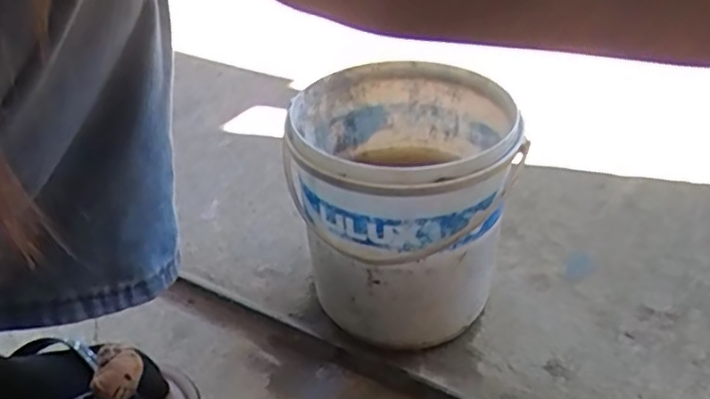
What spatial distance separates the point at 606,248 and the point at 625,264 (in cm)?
2.5

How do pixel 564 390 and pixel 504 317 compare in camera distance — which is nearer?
pixel 564 390

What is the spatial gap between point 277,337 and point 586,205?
384 mm

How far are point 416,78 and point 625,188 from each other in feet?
1.188

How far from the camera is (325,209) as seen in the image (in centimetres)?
47.8

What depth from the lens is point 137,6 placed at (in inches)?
12.53

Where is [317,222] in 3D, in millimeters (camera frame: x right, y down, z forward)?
(-30, 18, 498)

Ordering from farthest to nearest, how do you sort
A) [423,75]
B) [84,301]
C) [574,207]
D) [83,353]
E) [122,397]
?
1. [574,207]
2. [423,75]
3. [83,353]
4. [122,397]
5. [84,301]

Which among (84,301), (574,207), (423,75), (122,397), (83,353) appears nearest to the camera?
(84,301)

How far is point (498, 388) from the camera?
51.3 cm

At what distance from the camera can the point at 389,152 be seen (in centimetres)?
61.3

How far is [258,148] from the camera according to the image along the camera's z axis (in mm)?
820

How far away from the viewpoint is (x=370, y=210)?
44.9cm

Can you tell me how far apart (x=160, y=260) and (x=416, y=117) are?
0.291 metres

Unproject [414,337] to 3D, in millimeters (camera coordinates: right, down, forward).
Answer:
(50, 116, 530)

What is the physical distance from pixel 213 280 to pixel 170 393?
0.148 metres

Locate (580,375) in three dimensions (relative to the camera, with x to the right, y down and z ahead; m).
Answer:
(0.188, 0.147, 0.525)

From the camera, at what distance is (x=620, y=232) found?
690 millimetres

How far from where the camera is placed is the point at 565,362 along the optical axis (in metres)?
0.535

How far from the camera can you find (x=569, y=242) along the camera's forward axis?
66.1cm

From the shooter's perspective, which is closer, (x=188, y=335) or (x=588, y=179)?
(x=188, y=335)

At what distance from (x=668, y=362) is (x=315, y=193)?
33.1cm

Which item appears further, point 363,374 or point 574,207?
point 574,207
